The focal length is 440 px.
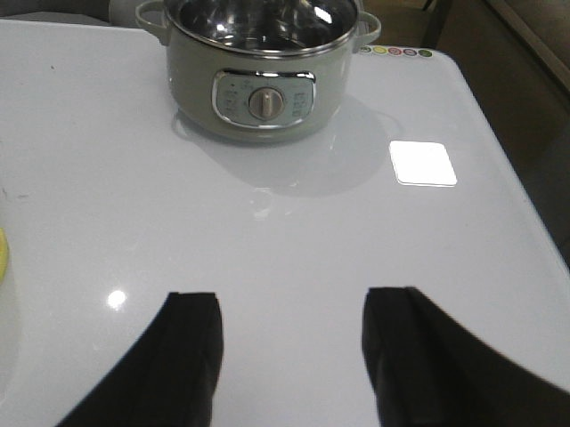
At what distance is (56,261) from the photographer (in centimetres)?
44.0

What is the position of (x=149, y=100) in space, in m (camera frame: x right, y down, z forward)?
(-0.190, -0.146, 0.630)

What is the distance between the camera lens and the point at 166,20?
51.3 centimetres

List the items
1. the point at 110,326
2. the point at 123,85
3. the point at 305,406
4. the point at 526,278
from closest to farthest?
1. the point at 305,406
2. the point at 110,326
3. the point at 526,278
4. the point at 123,85

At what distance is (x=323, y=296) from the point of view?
439mm

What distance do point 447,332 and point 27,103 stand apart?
65.3cm

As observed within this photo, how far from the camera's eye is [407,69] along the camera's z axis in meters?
0.759

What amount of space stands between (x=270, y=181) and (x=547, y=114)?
87.4cm

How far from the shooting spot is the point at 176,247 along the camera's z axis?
18.28 inches

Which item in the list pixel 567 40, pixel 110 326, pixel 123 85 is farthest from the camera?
pixel 567 40

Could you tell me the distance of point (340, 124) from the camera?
0.637 m

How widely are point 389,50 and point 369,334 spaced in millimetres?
780

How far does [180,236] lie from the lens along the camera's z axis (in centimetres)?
47.5

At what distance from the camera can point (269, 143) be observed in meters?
0.594

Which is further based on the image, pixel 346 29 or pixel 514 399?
pixel 346 29

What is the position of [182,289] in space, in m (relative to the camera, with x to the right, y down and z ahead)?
(-0.098, 0.085, 0.431)

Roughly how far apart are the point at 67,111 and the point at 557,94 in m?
1.061

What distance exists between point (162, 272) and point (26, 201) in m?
0.182

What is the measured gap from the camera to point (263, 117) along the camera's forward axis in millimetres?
517

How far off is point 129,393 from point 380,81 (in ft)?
2.353

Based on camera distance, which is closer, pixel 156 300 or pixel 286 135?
pixel 156 300

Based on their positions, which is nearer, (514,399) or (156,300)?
(514,399)

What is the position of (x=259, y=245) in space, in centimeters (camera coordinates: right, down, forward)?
(-2.5, 4.7, 47.5)
